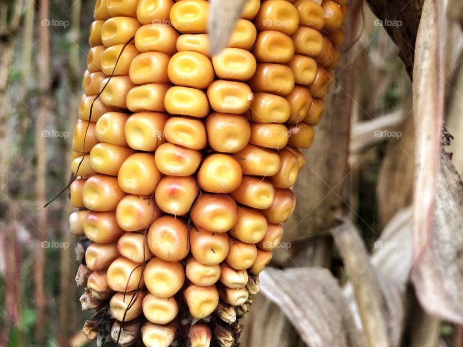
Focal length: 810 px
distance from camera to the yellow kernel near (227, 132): 198 millimetres
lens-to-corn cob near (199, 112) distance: 198 millimetres
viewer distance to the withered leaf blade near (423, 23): 189 millimetres
